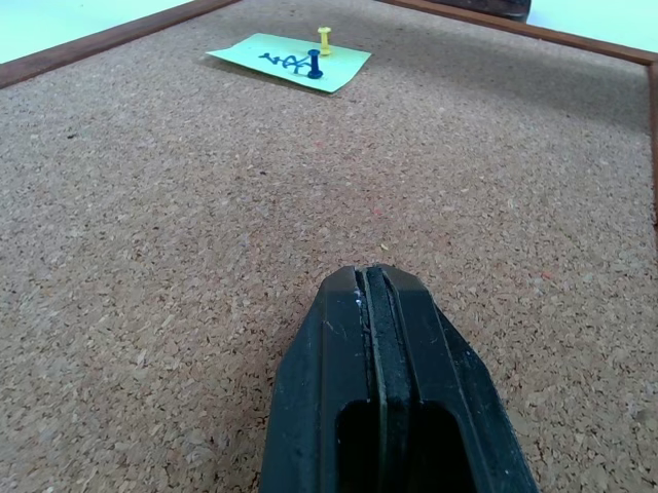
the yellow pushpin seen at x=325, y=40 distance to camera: 215 millimetres.
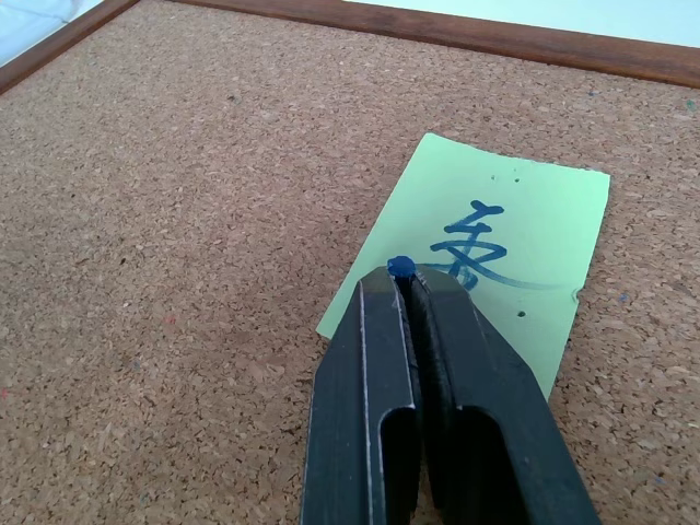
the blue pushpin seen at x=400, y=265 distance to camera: 97 millimetres.
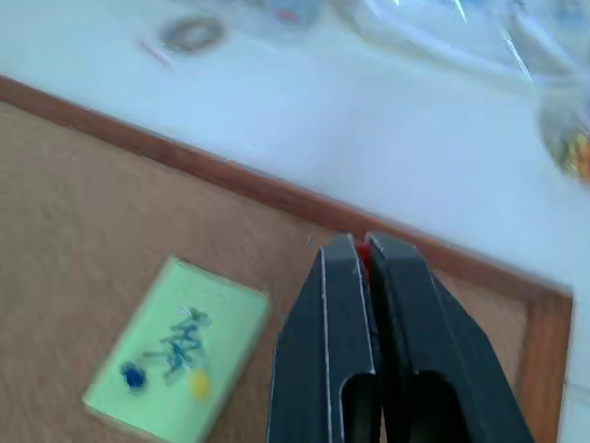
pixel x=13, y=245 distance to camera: 217 millimetres.
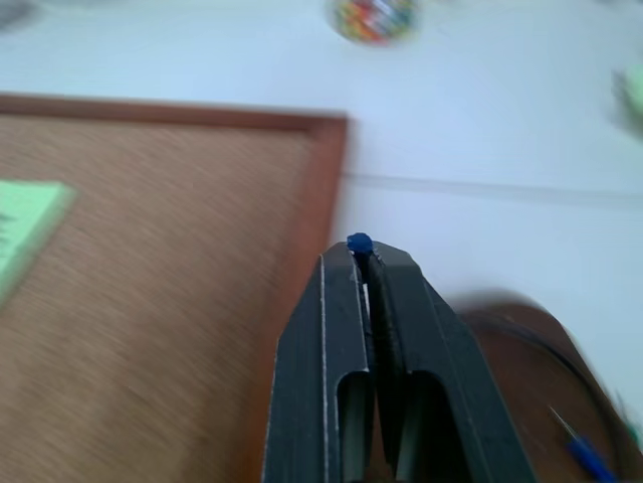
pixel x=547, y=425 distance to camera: 124 millimetres.
